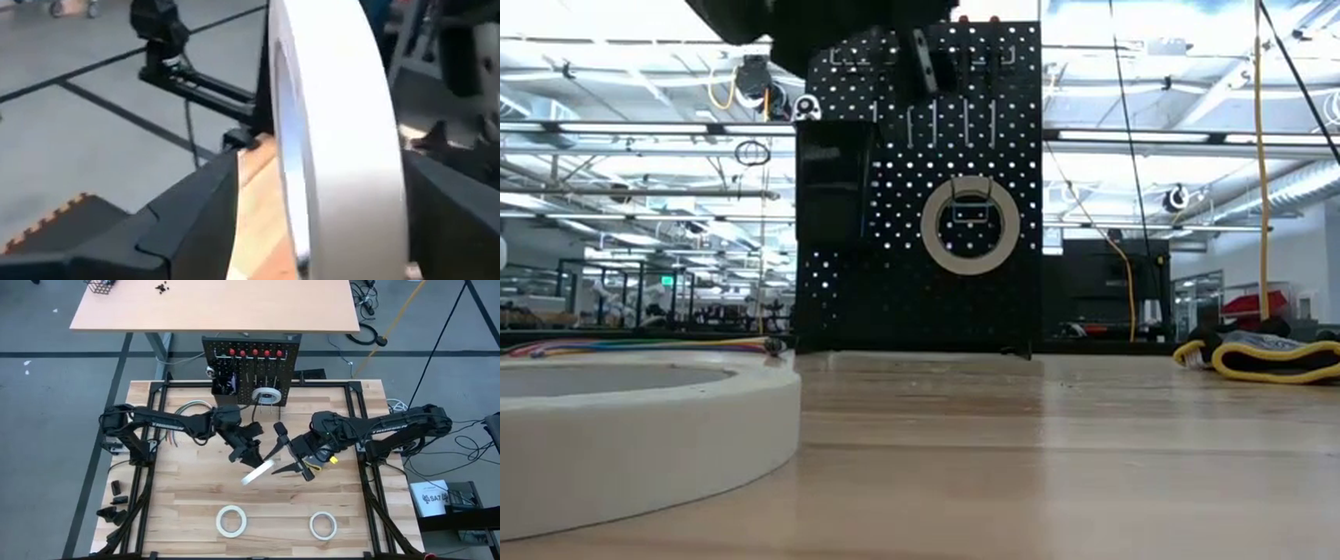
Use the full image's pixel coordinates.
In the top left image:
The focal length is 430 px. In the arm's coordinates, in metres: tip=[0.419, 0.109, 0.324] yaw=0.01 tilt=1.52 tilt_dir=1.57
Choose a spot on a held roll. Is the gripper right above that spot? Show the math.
Held roll: at (338, 138)
Where the gripper would land: (316, 167)
Error right in the picture ≈ 0.000 m
Error up in the picture ≈ -0.018 m (as if seen from straight overhead; perspective puts the point's pixel above the landing spot)
Picture right, in the arm's axes = (cos(yaw), sin(yaw)) = (cos(0.01), sin(0.01)) = (1.000, 0.010)
Picture up, in the arm's axes = (-sin(yaw), cos(yaw)) = (-0.010, 1.000)
Move = error right × picture right + error up × picture up = 0.000 × (1.000, 0.010) + (-0.018) × (-0.010, 1.000) = (0.000, -0.018) m
New position = tip + move = (0.419, 0.109) + (0.000, -0.018) = (0.419, 0.091) m
Length of the move = √(0.000² + (-0.018)²) = 0.018 m
Lined up (within 0.02 m)? 0.018 < 0.02, so yes
